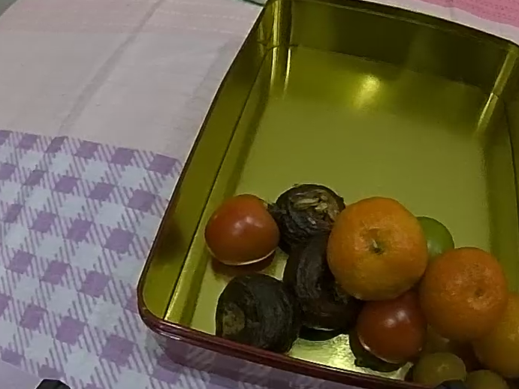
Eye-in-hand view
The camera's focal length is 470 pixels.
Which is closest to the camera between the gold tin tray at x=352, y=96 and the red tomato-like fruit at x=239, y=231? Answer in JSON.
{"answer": "red tomato-like fruit"}
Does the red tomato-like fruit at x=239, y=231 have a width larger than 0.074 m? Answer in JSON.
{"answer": false}
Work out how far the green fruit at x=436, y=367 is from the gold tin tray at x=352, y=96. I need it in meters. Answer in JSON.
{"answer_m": 0.182}
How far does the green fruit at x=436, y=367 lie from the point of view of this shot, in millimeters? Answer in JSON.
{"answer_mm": 181}
